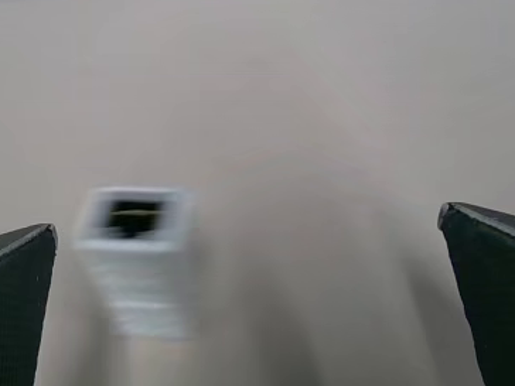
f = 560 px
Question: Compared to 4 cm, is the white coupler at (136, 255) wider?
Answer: No

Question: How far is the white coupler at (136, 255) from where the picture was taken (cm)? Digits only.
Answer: 10.3

